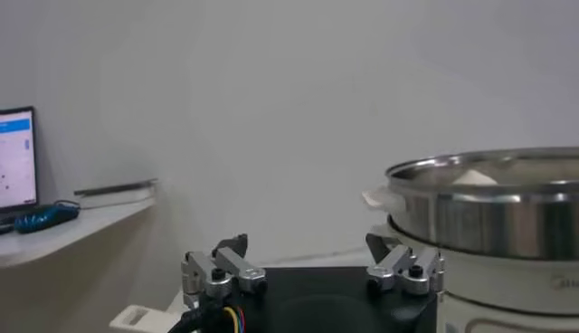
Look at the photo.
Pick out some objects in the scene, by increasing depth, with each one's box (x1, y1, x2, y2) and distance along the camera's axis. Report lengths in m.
- silver metal steamer pot: [364, 147, 579, 261], 0.266 m
- white electric cooker: [363, 148, 579, 333], 0.277 m
- white food piece: [452, 169, 498, 186], 0.440 m
- blue cable bundle: [14, 201, 81, 233], 0.480 m
- black computer monitor: [0, 107, 39, 213], 0.650 m

